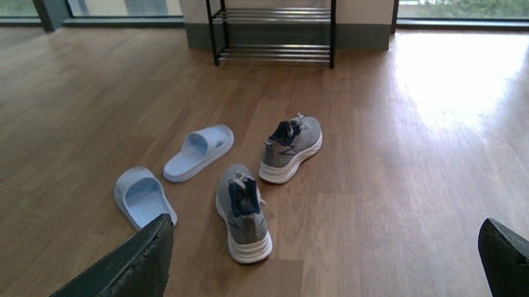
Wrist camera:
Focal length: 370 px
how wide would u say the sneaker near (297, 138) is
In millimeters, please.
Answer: 100 mm
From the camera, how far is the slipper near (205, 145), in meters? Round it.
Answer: 0.98 m
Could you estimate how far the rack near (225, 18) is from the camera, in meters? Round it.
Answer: 1.64 m
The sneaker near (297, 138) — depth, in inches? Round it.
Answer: 37 in
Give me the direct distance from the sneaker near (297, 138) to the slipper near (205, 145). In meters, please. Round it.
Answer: 0.25 m
